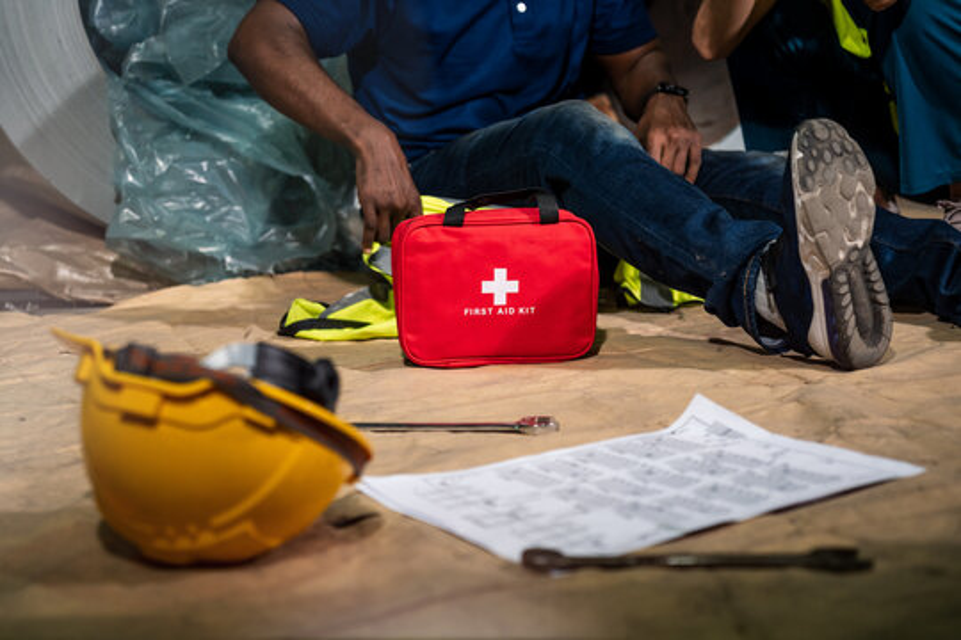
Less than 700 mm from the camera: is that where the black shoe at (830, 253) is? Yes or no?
no
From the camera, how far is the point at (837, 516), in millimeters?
~1133 mm
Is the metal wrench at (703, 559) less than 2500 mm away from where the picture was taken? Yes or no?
yes
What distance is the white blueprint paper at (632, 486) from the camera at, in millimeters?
~1190 mm
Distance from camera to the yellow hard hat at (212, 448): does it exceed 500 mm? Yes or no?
yes
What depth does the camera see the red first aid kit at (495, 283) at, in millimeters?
~1660 mm
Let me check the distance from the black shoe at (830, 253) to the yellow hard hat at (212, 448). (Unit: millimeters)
~718 mm
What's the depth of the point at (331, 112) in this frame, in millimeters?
~1911 mm
